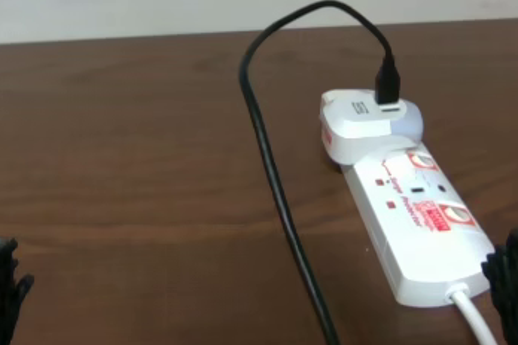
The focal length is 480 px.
Left or right: where is the white adapter at pixel [432, 243] relative to the jaws?
Answer: right
Quick check: fingertips to the white adapter at pixel [432, 243], along the approach axis, how far (m)?
Answer: 0.151
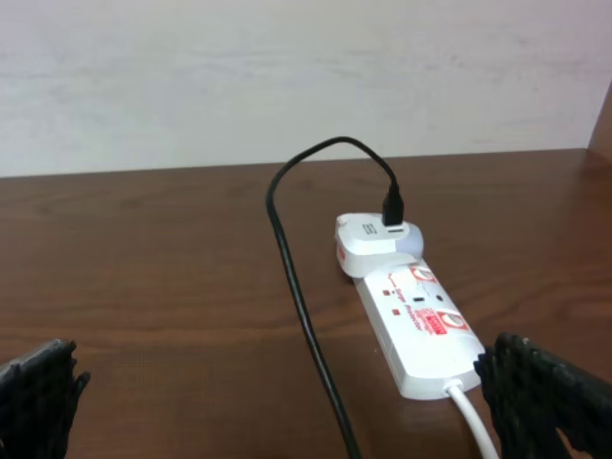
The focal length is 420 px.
Left or right: where is the black plug relative to the jaws?
Answer: right
Quick check: fingertips to the black plug, along the approach axis, how far (m)?
Answer: 0.255
